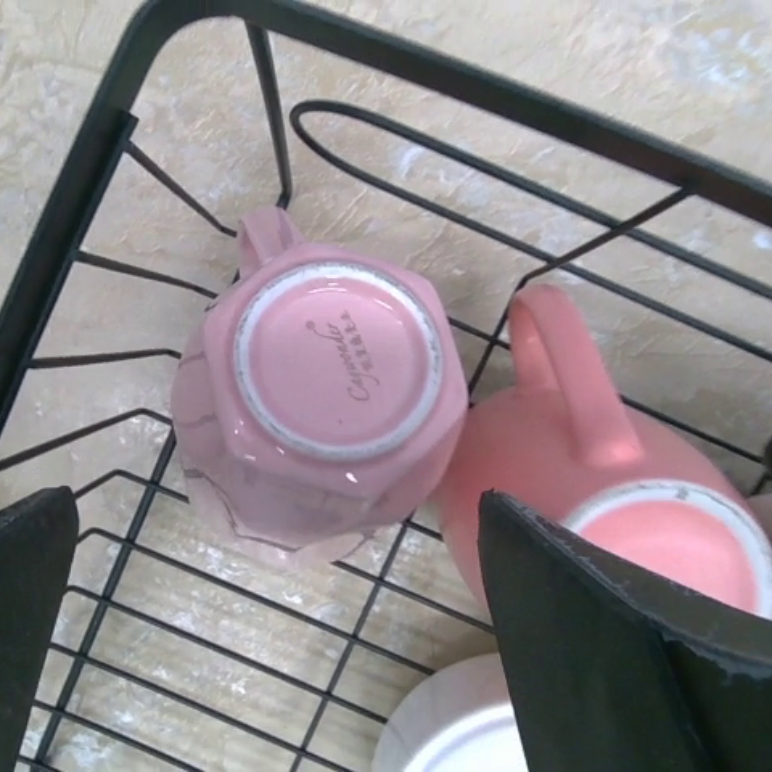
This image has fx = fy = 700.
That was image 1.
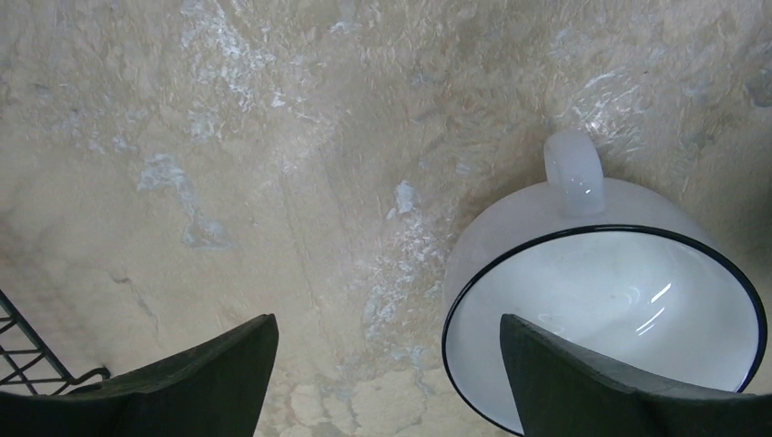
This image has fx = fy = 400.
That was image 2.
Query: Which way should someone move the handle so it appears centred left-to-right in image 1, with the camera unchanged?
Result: Left
